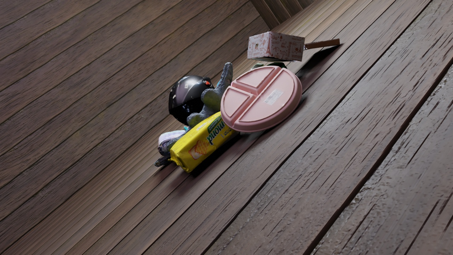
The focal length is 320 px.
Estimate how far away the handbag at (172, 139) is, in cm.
122.3
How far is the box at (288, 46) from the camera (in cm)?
108.8
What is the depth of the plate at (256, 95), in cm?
86.5
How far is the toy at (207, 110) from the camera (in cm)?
107.6
